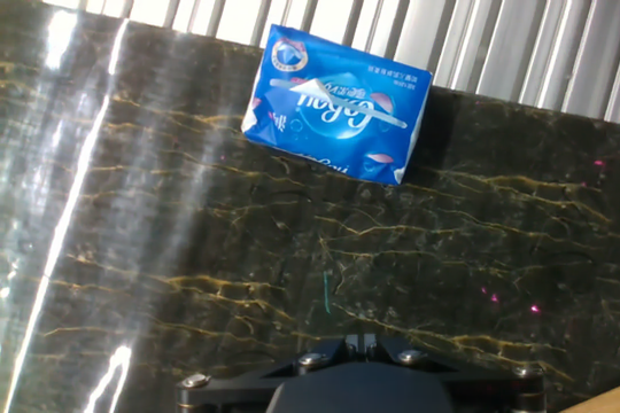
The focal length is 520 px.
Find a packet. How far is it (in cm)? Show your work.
Position in the image: (335, 108)
Opposite edges: (255, 81), (417, 132)
Size in pixels = √((417 - 255)² + (132 - 81)²) = 170 px
True size ≈ 13.7 cm
Depth = focal length × true size / size in pixels = 520 × 13.7 / 170 = 41.9 cm
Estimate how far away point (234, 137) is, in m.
0.465
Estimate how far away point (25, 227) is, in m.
0.464
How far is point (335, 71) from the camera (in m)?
0.418
